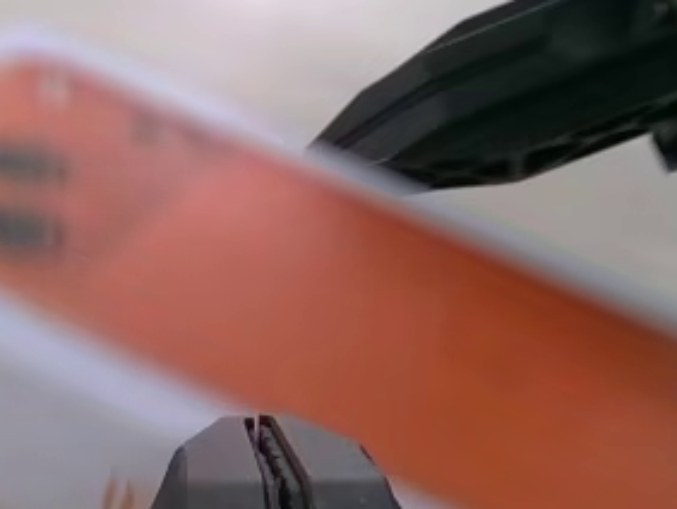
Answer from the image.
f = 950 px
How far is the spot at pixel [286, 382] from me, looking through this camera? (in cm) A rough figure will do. 13
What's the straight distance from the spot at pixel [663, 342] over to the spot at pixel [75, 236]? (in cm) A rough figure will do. 10
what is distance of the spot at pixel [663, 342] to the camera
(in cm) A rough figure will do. 17
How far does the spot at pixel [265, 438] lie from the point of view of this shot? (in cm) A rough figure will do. 9
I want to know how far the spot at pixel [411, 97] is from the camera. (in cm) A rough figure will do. 20
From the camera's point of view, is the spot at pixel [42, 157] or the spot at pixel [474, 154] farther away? spot at pixel [474, 154]
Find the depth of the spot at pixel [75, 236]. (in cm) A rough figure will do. 14
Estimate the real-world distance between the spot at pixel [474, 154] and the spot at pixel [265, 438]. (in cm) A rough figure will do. 11
